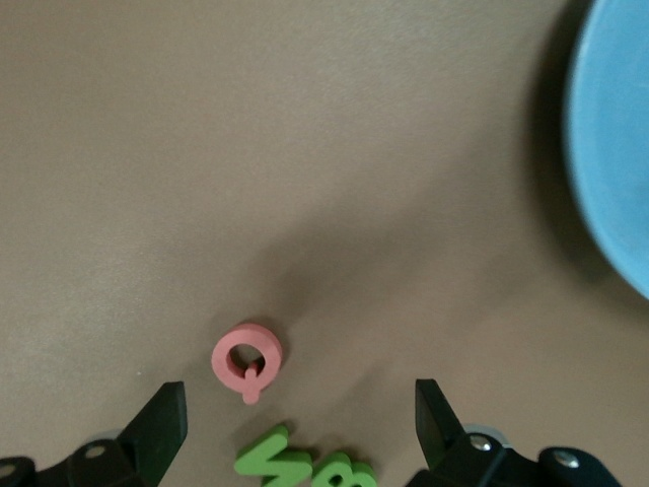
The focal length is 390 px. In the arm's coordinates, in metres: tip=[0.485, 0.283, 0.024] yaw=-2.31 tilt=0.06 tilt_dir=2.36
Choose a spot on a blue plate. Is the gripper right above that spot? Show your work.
Blue plate: at (606, 114)
Where the gripper would land: (304, 353)
Offset right in the picture ≈ 0.135 m
Offset up in the picture ≈ 0.113 m
Picture right, in the arm's axes = (cos(yaw), sin(yaw)) = (cos(-2.31), sin(-2.31)) = (-0.674, -0.739)
Picture up, in the arm's axes = (-sin(yaw), cos(yaw)) = (0.739, -0.674)
Move = offset right × picture right + offset up × picture up = 0.135 × (-0.674, -0.739) + 0.113 × (0.739, -0.674) = (-0.007, -0.176) m
New position = tip + move = (0.485, 0.283) + (-0.007, -0.176) = (0.478, 0.107) m
Length of the move = √((-0.007)² + (-0.176)²) = 0.176 m
Lined up (within 0.02 m)? 0.176 ≥ 0.02, so no
